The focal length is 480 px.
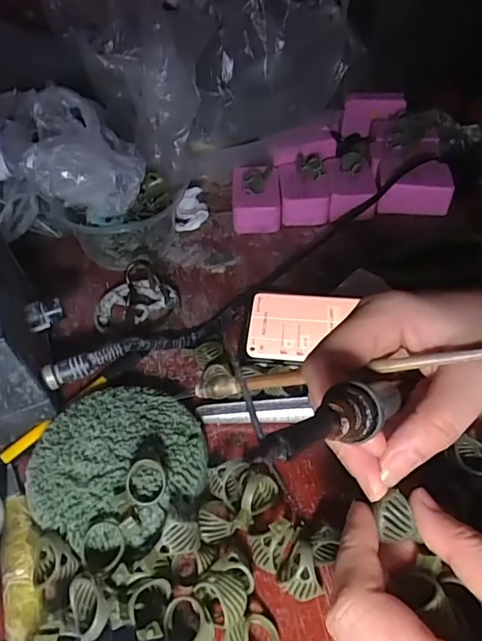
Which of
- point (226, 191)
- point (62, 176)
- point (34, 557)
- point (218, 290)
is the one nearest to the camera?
point (34, 557)

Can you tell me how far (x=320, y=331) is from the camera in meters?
0.360

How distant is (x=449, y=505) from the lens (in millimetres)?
258

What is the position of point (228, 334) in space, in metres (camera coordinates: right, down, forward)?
(-0.010, 0.011, 0.378)

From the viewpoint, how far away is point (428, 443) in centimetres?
20.6

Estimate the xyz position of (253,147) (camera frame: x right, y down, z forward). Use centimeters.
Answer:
(1.3, -17.8, 49.2)

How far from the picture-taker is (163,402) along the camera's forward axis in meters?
0.305

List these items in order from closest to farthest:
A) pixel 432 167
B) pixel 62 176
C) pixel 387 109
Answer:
pixel 62 176 → pixel 432 167 → pixel 387 109

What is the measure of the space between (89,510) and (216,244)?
280 mm

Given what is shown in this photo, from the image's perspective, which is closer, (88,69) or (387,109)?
(88,69)

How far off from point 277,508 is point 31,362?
0.574 feet

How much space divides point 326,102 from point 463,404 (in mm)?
455

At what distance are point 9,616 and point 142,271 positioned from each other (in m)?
0.261

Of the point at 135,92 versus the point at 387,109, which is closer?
the point at 135,92

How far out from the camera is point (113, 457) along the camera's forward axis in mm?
276

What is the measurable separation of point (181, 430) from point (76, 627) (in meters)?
0.112

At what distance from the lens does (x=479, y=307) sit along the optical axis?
0.230 metres

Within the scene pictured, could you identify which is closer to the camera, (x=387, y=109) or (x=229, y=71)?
(x=229, y=71)

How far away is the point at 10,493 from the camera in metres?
0.279

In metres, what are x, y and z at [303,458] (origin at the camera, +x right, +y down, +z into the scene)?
(0.039, 0.086, 0.298)

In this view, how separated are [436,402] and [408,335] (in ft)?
0.110

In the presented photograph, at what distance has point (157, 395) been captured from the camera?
310mm

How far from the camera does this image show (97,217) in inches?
15.32
